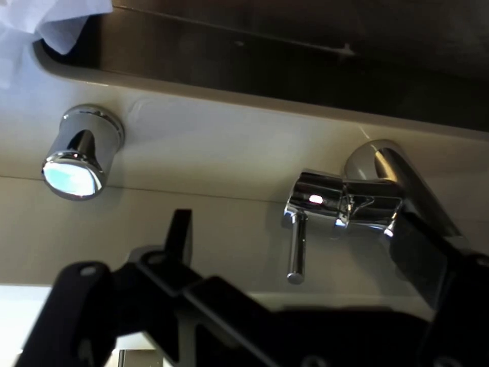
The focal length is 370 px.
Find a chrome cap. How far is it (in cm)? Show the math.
Location: (81, 152)
Endpoints: (63, 197), (102, 107)
Apparent size = sqrt((102 - 63)**2 + (197 - 107)**2) = 98 px
True size ~ 7.1 cm
Depth = focal length * true size / apparent size = 370 * 7.1 / 98 = 26.8 cm
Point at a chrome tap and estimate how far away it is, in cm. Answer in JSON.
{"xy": [406, 179], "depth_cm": 29.5}
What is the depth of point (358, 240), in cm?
35.2
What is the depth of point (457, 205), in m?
0.394
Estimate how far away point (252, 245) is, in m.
0.316
